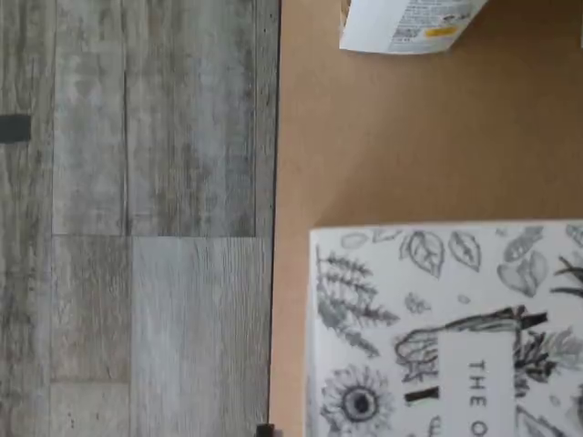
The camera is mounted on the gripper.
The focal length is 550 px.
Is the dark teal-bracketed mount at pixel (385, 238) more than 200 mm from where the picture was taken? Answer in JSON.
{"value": null}

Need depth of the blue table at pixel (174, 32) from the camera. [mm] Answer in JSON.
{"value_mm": null}

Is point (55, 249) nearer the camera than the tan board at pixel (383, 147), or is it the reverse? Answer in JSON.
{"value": "tan board at pixel (383, 147)"}

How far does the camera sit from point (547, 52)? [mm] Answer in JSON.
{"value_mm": 293}

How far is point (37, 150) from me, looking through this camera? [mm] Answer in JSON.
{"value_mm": 369}

